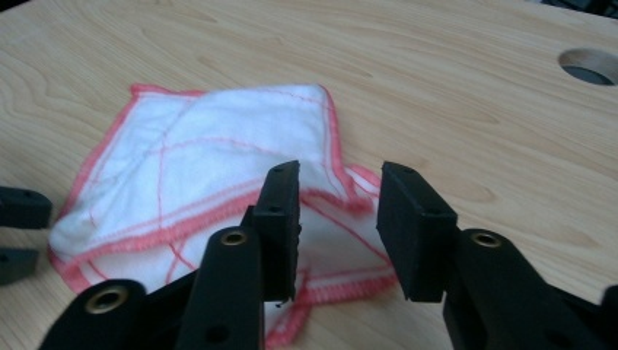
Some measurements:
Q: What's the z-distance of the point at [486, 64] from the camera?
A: The point at [486, 64] sits about 26 cm away.
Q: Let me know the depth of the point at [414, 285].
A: It's about 8 cm away.
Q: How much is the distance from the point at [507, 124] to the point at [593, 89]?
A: It comes to 8 cm.
